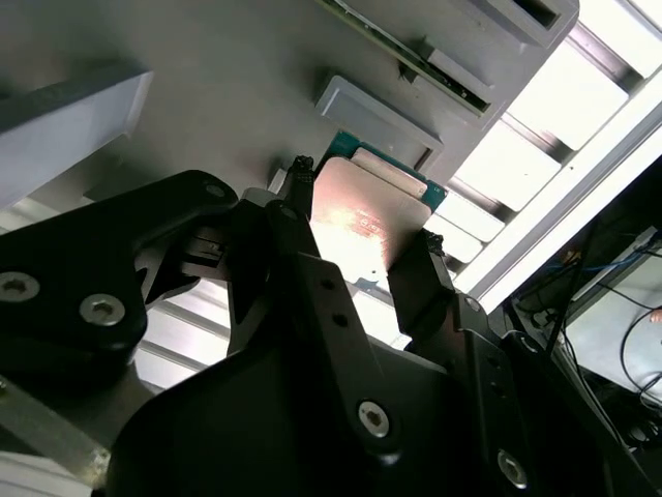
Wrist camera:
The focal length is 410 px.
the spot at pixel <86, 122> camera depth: 0.144 metres
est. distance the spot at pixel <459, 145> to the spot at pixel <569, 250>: 1.214 metres
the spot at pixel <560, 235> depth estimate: 0.225 metres
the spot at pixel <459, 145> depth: 0.191 metres
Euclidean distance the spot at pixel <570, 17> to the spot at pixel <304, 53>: 0.100 metres
